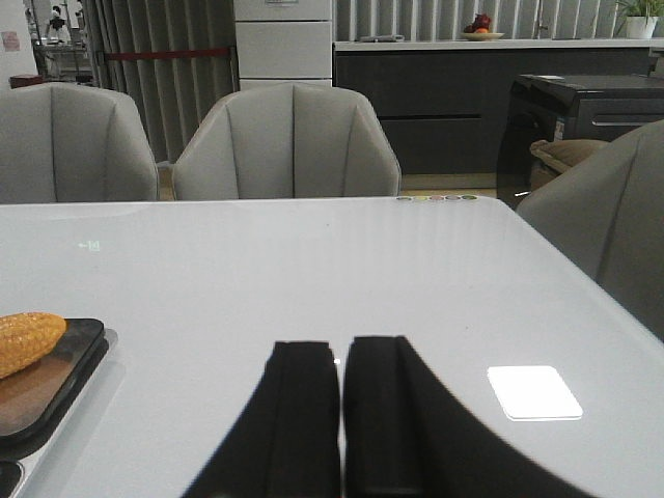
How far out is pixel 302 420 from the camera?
0.282ft

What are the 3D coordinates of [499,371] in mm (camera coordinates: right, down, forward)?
(144, 114, 435)

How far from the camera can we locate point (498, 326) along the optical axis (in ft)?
1.64

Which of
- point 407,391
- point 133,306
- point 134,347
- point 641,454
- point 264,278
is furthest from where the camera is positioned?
point 264,278

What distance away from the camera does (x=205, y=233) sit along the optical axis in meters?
0.74

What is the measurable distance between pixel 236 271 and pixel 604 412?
408 mm

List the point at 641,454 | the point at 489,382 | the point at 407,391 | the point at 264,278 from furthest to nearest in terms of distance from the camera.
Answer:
the point at 264,278, the point at 489,382, the point at 641,454, the point at 407,391

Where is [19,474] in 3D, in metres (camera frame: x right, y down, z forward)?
(-0.184, 0.141, 0.306)

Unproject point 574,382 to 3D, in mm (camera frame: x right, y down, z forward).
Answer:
(201, 119, 422)

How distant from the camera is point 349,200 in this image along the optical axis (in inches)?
34.13

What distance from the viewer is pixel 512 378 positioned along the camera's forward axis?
42.7cm

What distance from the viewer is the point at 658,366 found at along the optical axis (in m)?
0.44

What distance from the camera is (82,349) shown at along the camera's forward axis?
0.40 meters

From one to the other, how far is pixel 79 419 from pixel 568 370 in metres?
0.39

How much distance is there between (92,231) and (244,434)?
752mm

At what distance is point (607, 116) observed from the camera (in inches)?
64.19

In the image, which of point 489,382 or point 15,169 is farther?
point 15,169

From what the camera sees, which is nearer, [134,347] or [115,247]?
[134,347]

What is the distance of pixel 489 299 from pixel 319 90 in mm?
743

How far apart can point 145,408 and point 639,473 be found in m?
0.35

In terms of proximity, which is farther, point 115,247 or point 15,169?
point 15,169

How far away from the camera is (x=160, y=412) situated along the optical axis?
39.4cm
